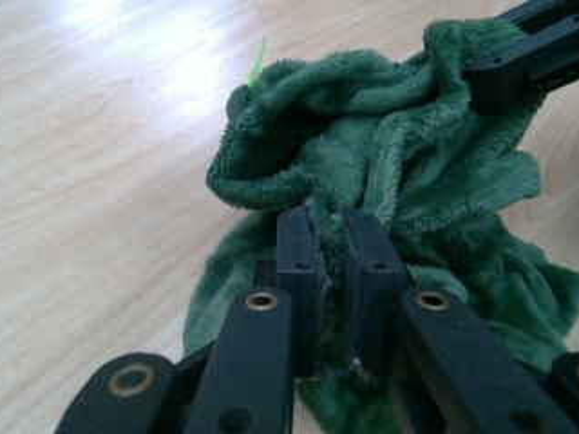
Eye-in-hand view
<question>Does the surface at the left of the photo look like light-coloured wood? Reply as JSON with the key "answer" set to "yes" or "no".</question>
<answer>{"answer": "yes"}</answer>
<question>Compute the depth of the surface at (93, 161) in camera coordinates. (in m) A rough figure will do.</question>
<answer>Roughly 0.25 metres.</answer>
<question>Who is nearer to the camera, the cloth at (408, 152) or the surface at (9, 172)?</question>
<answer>The cloth at (408, 152).</answer>
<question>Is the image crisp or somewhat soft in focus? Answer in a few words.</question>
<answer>Somewhat soft and blurry</answer>
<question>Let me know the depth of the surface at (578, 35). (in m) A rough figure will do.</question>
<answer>Roughly 0.13 metres.</answer>
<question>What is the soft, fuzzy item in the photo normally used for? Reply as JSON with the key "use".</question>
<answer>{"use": "wiping or drying things"}</answer>
